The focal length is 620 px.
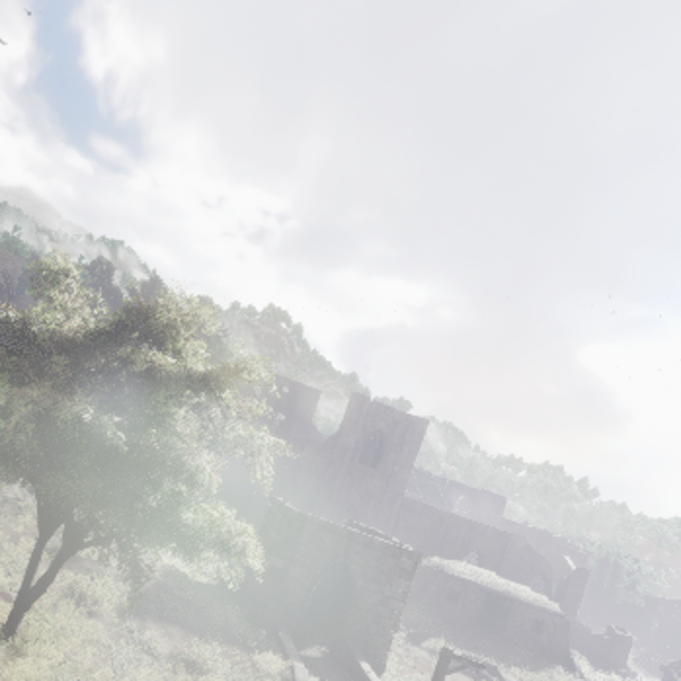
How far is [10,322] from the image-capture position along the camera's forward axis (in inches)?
536

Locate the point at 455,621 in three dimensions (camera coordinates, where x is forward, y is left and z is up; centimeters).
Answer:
(3809, -677, -1726)

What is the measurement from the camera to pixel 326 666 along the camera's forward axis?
23425mm

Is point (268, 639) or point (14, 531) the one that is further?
point (268, 639)

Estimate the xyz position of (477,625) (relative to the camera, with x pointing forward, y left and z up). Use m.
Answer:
(38.67, -8.14, -17.68)

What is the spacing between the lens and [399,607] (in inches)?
996

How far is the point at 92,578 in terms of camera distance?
19060 millimetres

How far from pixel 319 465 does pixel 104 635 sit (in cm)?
3000

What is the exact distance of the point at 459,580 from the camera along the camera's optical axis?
3884cm

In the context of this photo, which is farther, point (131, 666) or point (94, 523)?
point (131, 666)

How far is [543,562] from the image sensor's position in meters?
48.8

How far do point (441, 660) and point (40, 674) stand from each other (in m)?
13.5

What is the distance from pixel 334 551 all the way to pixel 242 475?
777 inches

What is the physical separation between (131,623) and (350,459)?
2924 cm

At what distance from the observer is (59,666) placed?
14.0 meters

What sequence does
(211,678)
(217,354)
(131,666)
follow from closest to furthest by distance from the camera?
(131,666) → (211,678) → (217,354)

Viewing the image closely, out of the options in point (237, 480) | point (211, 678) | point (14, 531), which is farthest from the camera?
point (237, 480)

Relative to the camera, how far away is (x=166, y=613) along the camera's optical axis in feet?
64.5

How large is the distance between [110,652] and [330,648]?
522 inches

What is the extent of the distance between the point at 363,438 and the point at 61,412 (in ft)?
121

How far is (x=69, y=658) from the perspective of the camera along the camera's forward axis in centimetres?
1482

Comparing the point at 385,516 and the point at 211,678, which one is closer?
the point at 211,678

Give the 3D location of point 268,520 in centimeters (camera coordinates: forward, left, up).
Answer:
(2796, 342, -838)
